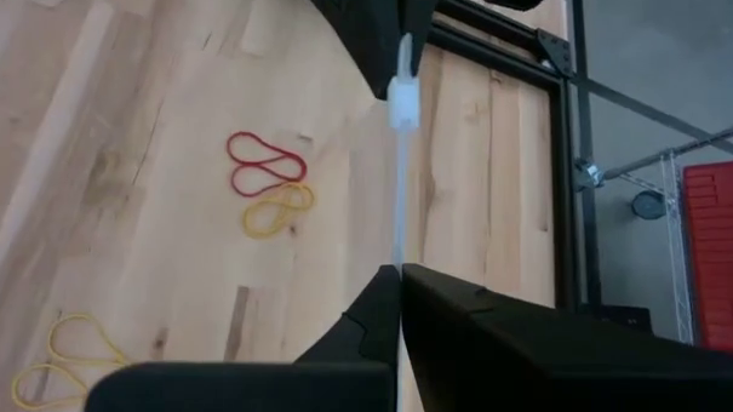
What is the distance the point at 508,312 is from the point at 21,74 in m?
0.414

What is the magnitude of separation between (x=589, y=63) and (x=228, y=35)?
191.9 cm

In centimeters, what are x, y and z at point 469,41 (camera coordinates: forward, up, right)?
(50.2, 20.9, 13.1)

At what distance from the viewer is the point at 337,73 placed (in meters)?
0.430

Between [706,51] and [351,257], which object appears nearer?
[351,257]

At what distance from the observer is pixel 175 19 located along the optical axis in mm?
376

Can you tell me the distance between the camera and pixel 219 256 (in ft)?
1.106

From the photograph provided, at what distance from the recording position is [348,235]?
38.7cm

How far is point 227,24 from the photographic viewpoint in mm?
396

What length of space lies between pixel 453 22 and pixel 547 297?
1.183ft

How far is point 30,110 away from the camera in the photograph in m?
0.311

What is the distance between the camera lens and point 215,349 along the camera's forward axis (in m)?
0.317

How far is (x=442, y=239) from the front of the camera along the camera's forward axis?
427 millimetres

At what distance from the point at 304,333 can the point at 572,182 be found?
0.381 metres

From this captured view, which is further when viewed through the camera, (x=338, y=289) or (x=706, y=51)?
(x=706, y=51)

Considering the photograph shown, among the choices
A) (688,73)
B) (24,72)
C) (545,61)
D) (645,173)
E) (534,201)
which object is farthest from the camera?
(688,73)

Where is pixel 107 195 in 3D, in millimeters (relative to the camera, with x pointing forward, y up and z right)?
(316, 8, -213)

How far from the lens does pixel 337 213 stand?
1.274 ft

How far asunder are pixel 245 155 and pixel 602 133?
5.871 feet

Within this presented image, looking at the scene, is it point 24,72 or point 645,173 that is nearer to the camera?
point 24,72

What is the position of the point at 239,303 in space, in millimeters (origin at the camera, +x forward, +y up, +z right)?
(333, -84, -109)

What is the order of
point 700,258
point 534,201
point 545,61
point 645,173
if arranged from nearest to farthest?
point 534,201, point 545,61, point 700,258, point 645,173

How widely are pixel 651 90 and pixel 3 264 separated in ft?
8.041
